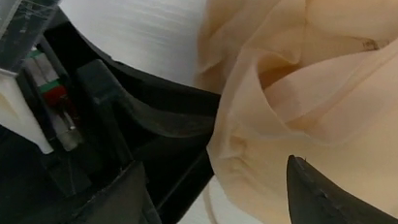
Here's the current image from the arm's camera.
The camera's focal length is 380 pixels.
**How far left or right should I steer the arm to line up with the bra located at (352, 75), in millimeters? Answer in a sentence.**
The TCP must translate sideways to align with the bra located at (352, 75), by 59 mm right.

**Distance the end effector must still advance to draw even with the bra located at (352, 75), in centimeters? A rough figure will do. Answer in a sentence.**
The fingertips would draw even with the bra located at (352, 75) after a forward move of 4 cm.

